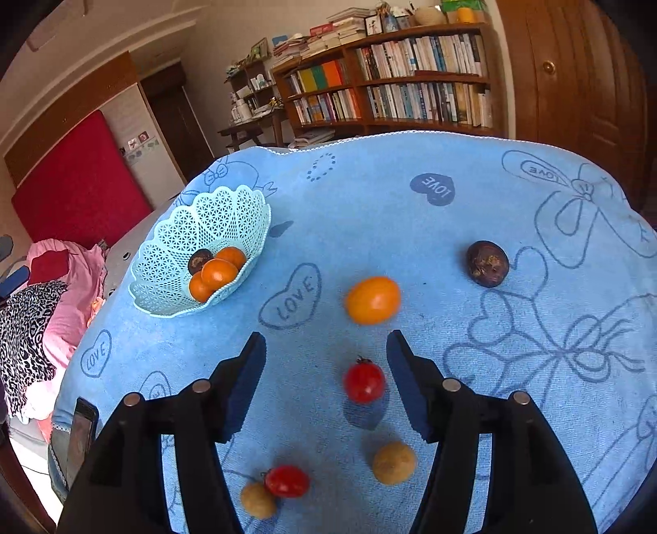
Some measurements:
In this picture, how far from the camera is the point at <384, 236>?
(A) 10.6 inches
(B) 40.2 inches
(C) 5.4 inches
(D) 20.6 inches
(A) 10.6 inches
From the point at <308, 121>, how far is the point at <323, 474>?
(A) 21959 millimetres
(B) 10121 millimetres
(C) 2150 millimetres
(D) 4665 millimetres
(C) 2150 millimetres
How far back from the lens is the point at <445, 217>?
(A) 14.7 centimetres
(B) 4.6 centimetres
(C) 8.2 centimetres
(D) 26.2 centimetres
(D) 26.2 centimetres
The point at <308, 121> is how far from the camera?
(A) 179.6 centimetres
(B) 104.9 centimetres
(A) 179.6 centimetres
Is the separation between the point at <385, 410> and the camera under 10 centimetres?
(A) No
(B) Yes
(A) No
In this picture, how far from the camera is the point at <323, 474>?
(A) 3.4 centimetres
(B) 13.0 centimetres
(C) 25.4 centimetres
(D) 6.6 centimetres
(B) 13.0 centimetres
